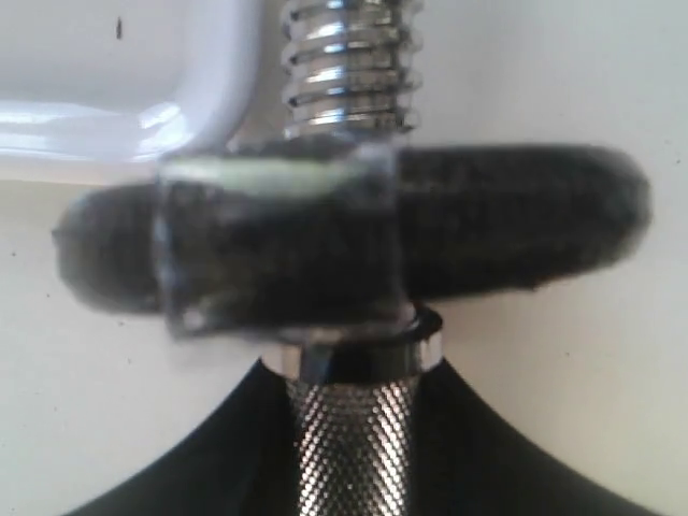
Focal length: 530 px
Q: Depth of the spot at x=662, y=172 from the viewer?
(A) 7.2 cm (B) 27.8 cm (C) 54.8 cm (D) 14.1 cm
A: (D)
Q: Could you check which is nearer to the camera, the spot at x=118, y=399 or the spot at x=275, y=384?
(A) the spot at x=275, y=384 (B) the spot at x=118, y=399
A: (A)
Q: camera to the spot at x=76, y=119 distance pls
(A) 20.5 cm (B) 14.0 cm
A: (B)
Q: Check whether the spot at x=36, y=175 lies at a greater depth than the spot at x=275, y=417.
(A) Yes (B) No
A: (A)
Q: Tell me how far into the scene the spot at x=463, y=76 sits, measured from the camera.
(A) 22.5 cm (B) 8.8 cm (C) 14.0 cm (D) 5.5 cm
A: (C)
